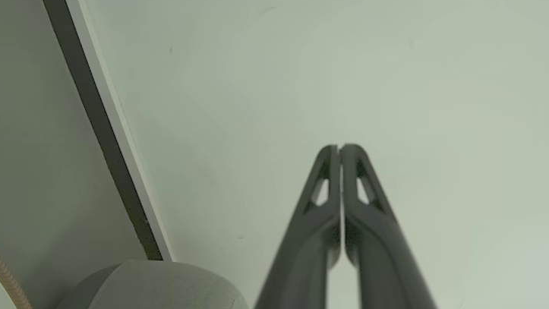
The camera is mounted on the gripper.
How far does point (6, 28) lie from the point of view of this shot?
About 597 millimetres
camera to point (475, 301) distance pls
About 992 millimetres
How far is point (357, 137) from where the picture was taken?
About 723 millimetres
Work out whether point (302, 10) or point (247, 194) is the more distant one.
Point (247, 194)
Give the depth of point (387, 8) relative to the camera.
About 567 millimetres
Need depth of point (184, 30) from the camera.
About 651 millimetres
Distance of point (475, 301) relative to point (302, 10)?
About 924 millimetres
